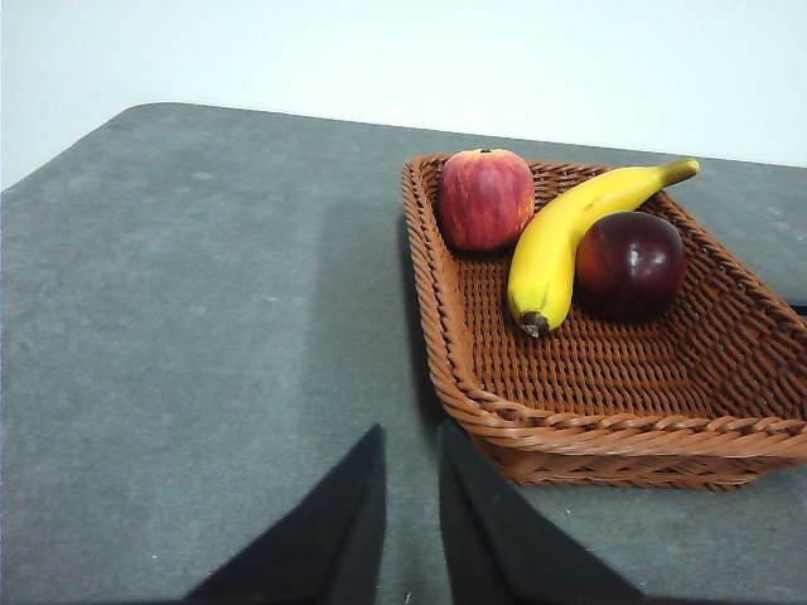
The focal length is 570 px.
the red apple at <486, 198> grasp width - 7 cm
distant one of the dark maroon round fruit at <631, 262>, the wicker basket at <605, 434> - The dark maroon round fruit
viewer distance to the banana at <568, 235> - 37 cm
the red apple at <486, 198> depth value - 38 cm
